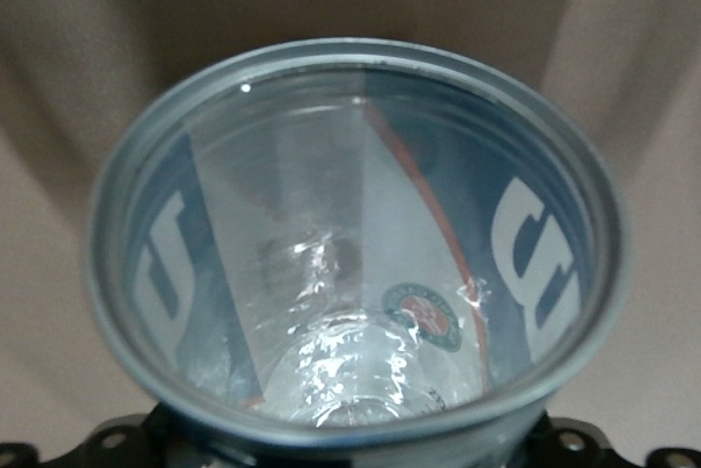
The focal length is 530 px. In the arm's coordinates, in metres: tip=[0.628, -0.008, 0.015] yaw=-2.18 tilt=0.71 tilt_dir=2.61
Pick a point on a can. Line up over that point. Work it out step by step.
Can: pixel (391, 187)
Going straight down, the gripper lands at: (357, 361)
Gap right in the image ≈ 0.013 m
Gap up in the image ≈ 0.074 m
Image right, in the arm's axes = (cos(yaw), sin(yaw)) = (cos(-2.18), sin(-2.18)) = (-0.572, -0.820)
Image up, in the arm's axes = (-sin(yaw), cos(yaw)) = (0.820, -0.572)
Move = gap right × image right + gap up × image up = 0.013 × (-0.572, -0.820) + 0.074 × (0.820, -0.572) = (0.053, -0.053) m
New position = tip + move = (0.628, -0.008) + (0.053, -0.053) = (0.681, -0.061) m
Distance to move = √(0.053² + (-0.053)²) = 0.075 m
Already lined up (within 0.02 m)? 0.075 ≥ 0.02, so no
